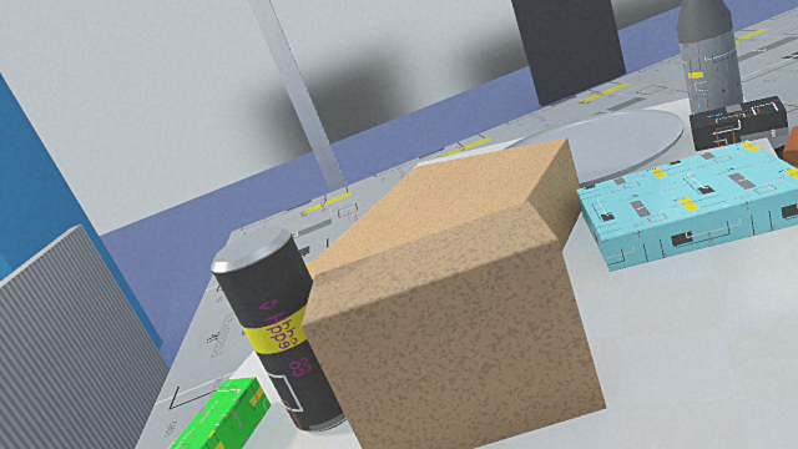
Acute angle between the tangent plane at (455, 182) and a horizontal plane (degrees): 0°
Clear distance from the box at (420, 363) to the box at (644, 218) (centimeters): 9.1cm
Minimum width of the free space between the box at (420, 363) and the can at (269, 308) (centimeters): 1.4cm
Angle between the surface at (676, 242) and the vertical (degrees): 0°
